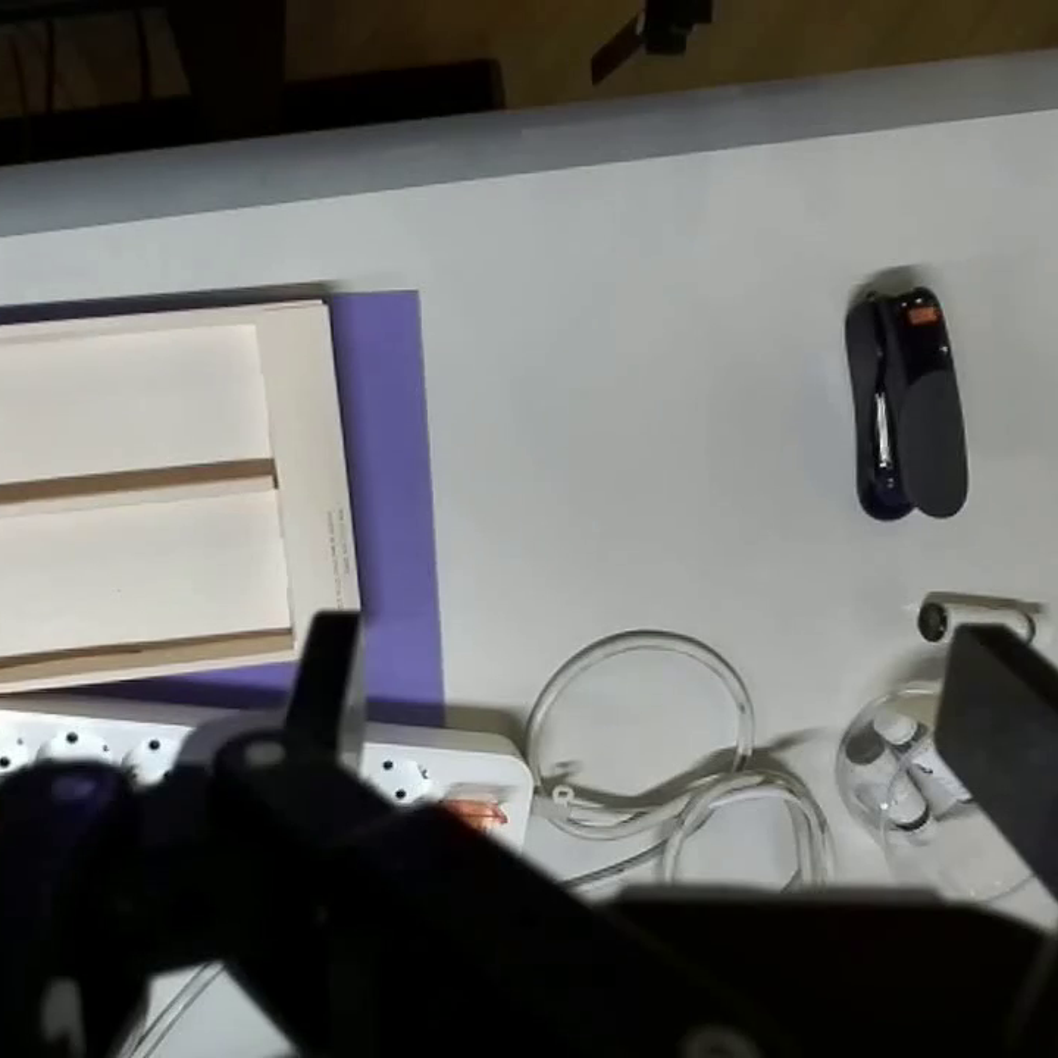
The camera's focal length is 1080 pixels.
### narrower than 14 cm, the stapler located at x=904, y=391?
yes

